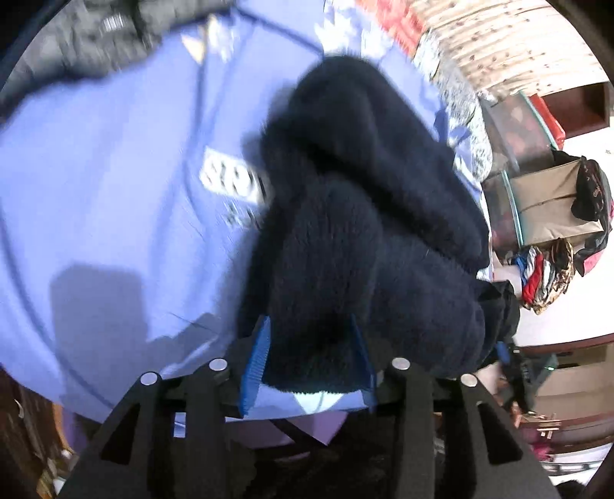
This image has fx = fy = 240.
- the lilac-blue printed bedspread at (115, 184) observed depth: 13.8 centimeters
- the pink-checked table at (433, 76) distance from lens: not in view
